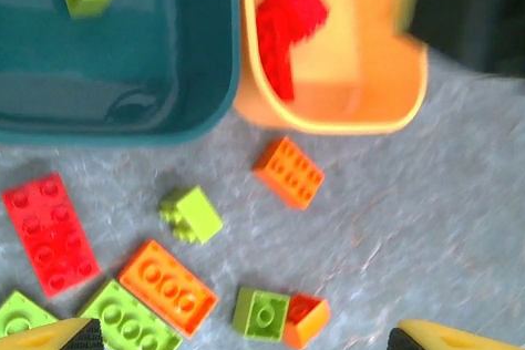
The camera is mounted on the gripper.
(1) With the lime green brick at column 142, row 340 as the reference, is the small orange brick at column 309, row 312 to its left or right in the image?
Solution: Right
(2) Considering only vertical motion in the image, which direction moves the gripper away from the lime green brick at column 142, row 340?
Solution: Up
